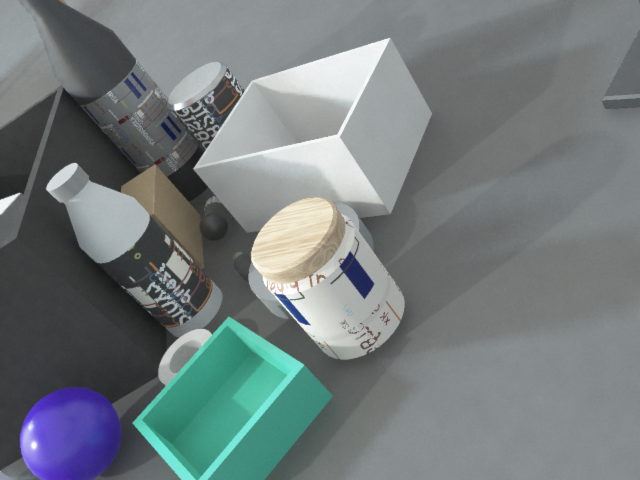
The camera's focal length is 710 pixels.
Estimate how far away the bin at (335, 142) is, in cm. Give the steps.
Physical size ≈ 21.5 cm
Endpoints: (205, 182), (431, 113)
Size in the image = √((431 - 205)² + (182 - 113)²) = 236 px
Distance from the camera = focal length × physical size / size in the image = 710 × 21.5 / 236 = 64.7 cm
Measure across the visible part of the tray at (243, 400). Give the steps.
Physical size ≈ 10.2 cm
Endpoints: (177, 474), (286, 354)
Size in the image = √((286 - 177)² + (474 - 354)²) = 162 px
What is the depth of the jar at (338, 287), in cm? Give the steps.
Physical size ≈ 11.2 cm
Endpoints: (276, 215), (384, 341)
Size in the image = √((384 - 276)² + (341 - 215)²) = 166 px
Distance from the camera = focal length × physical size / size in the image = 710 × 11.2 / 166 = 47.9 cm
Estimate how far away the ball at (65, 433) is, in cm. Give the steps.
Physical size ≈ 6.9 cm
Endpoints: (21, 433), (120, 433)
Size in the image = 120 - 21 = 99 px
Distance from the camera = focal length × physical size / size in the image = 710 × 6.9 / 99 = 49.5 cm
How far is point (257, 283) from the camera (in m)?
0.571
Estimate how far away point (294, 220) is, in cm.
46.3
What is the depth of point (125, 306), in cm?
59.3
